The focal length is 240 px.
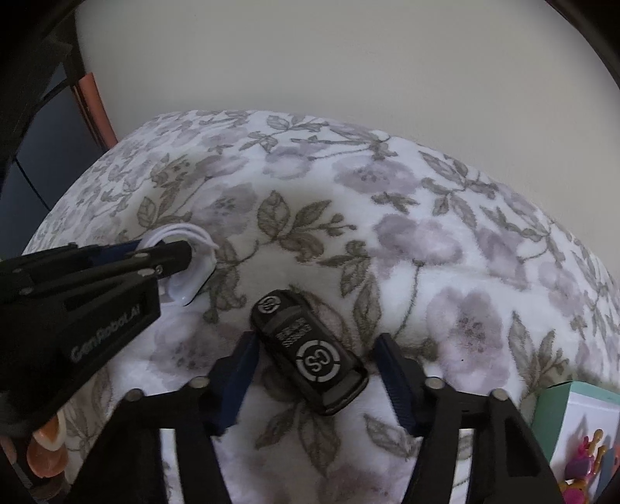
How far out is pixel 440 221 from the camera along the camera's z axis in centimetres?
16.5

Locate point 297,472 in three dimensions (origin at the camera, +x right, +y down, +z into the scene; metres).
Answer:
(-0.009, 0.100, 0.089)

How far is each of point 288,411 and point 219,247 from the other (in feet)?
0.393

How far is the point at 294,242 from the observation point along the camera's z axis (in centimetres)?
16.1

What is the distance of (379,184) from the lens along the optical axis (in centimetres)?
18.9

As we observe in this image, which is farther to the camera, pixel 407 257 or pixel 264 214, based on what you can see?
pixel 264 214

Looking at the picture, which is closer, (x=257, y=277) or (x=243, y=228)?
(x=257, y=277)

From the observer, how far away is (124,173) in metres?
0.257

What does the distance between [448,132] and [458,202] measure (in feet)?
0.362

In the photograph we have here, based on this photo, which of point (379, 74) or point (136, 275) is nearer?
point (136, 275)

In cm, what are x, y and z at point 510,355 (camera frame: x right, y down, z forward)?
(12.6, 5.3, 10.8)

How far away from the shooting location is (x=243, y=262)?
0.155 metres

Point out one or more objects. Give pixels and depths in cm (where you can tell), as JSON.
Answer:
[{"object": "black toy car", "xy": [308, 348], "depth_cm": 9.9}, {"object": "mint-green box", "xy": [558, 410]}]

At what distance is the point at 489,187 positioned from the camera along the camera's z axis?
0.187 metres

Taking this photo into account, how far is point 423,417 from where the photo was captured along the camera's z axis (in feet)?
0.205

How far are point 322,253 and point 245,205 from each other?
82 millimetres

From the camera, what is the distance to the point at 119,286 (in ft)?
0.206

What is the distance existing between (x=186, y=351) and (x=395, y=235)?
0.158 meters
